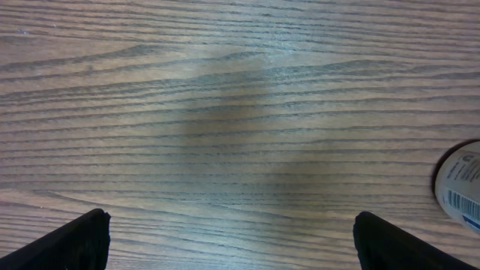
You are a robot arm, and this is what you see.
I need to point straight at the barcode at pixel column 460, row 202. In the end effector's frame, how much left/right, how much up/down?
14.8 centimetres to the right, 3.7 centimetres down
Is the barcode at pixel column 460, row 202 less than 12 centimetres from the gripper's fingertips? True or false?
False
